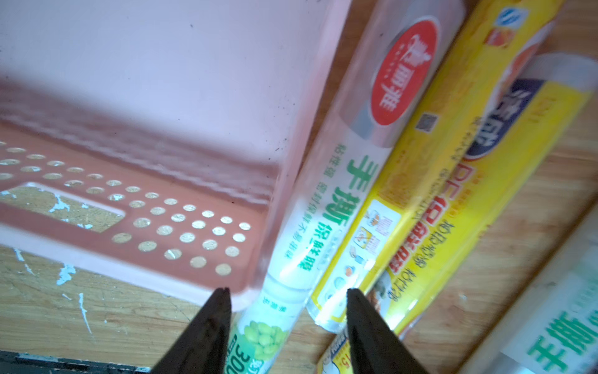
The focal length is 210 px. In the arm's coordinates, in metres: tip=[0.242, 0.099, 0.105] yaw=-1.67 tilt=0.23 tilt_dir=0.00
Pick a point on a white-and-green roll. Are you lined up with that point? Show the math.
White-and-green roll: pixel (326, 220)
Spot straight below the gripper: (296, 248)
Offset right in the image ≈ 0.019 m
Offset up in the image ≈ 0.019 m
Image right, in the arm's axes = (cos(yaw), sin(yaw)) = (cos(-1.67), sin(-1.67)) = (-0.099, -0.995)
Image up, in the arm's axes = (-sin(yaw), cos(yaw)) = (0.995, -0.099)
Move = offset right · image right + offset up · image up = 0.019 · (-0.099, -0.995) + 0.019 · (0.995, -0.099) = (0.017, -0.021) m
Target = tip + move = (0.242, 0.099) + (0.017, -0.021) = (0.259, 0.078) m
Distance to move = √(0.017² + (-0.021)²) = 0.027 m
Lined up (within 0.02 m)? 0.027 ≥ 0.02, so no
